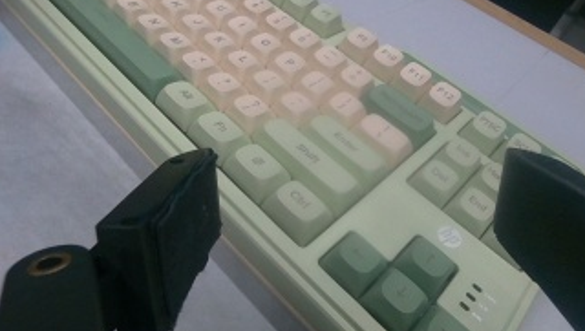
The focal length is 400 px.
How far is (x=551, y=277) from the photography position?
7.7cm

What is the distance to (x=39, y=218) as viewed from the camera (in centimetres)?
15.8

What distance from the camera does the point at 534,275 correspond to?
0.08 meters

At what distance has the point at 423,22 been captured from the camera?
1.090 feet

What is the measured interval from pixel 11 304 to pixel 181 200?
0.03m

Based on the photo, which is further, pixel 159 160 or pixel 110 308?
pixel 159 160

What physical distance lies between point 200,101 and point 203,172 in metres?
0.09

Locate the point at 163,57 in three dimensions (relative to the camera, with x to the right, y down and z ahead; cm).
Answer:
(-6.1, -5.2, 19.6)

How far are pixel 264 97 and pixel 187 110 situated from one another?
0.04 m

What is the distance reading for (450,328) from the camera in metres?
0.12

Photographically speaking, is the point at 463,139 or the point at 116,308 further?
the point at 463,139

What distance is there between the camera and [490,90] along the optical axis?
0.922ft

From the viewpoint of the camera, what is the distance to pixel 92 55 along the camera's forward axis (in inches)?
7.62

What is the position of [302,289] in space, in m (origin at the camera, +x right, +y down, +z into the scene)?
(0.004, 0.042, 0.137)

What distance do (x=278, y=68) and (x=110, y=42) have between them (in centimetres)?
7.8

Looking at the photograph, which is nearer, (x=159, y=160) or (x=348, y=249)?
(x=348, y=249)

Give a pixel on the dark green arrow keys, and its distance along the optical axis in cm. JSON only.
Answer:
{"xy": [397, 293], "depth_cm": 12.9}

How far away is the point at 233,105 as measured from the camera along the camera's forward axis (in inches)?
6.89
